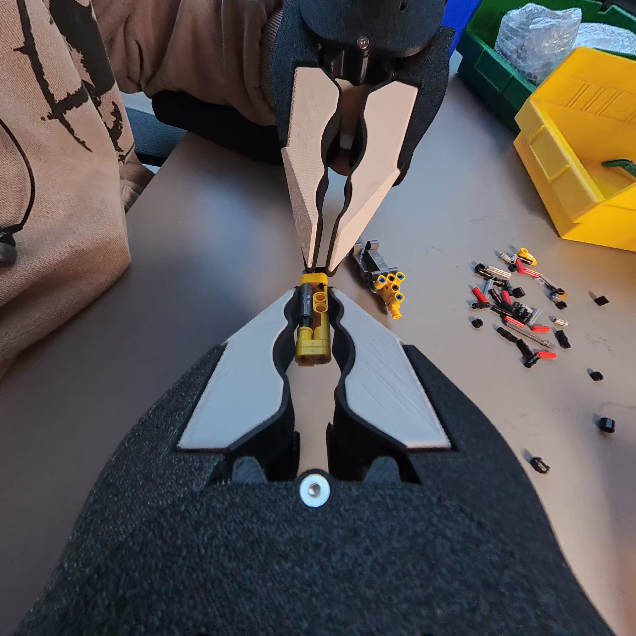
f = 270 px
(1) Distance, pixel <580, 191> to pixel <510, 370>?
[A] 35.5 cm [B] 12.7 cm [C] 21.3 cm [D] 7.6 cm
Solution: [C]
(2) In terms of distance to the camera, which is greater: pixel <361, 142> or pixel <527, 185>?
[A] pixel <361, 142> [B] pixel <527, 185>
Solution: [B]
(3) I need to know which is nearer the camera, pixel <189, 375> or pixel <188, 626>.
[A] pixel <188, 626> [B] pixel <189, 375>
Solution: [A]
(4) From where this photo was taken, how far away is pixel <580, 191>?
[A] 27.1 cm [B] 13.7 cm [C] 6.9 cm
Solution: [A]
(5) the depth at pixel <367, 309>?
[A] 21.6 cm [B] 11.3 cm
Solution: [A]
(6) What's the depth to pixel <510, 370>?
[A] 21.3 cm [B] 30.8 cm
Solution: [A]
